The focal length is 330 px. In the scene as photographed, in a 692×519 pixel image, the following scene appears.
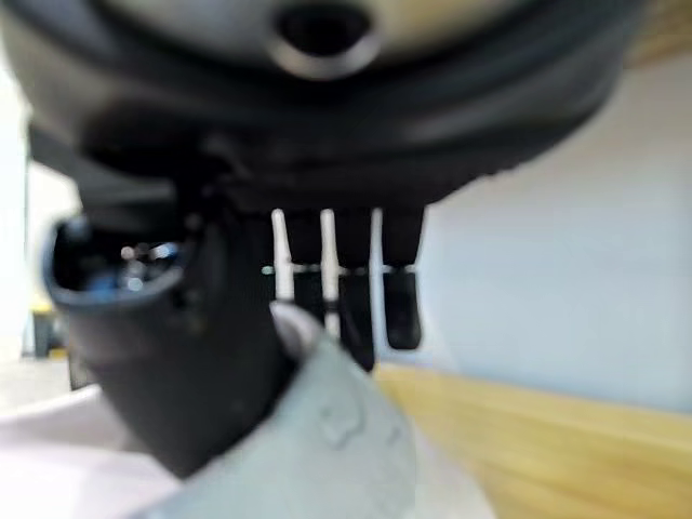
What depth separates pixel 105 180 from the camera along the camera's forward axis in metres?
0.052

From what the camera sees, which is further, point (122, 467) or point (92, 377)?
point (122, 467)

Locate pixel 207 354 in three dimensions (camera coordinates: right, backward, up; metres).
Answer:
(-0.027, -0.063, -0.016)

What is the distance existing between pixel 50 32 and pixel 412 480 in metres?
0.102

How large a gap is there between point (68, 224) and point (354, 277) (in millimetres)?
98

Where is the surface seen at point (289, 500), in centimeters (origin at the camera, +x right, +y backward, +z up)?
(-1.1, -6.2, -4.4)

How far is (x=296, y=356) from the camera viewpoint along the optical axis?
0.290ft

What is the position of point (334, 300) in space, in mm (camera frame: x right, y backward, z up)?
(-5, -144, -12)

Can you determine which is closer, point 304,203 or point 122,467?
point 304,203

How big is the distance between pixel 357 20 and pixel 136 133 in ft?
0.113

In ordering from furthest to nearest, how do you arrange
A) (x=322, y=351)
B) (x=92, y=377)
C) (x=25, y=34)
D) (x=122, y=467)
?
(x=122, y=467) > (x=322, y=351) > (x=92, y=377) > (x=25, y=34)

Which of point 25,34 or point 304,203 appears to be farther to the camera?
point 304,203

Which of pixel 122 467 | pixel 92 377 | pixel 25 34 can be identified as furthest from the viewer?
pixel 122 467

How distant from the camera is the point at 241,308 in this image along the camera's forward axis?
69mm

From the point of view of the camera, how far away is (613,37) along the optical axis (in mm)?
41

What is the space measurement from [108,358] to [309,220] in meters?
0.083

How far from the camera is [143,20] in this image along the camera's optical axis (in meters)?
0.037

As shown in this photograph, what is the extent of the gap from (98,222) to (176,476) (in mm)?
62

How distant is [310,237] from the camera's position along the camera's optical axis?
0.133 metres

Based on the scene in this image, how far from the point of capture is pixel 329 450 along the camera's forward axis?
0.069 metres

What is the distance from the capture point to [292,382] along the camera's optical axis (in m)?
0.078

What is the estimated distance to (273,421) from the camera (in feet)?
0.223

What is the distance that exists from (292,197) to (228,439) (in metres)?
0.057
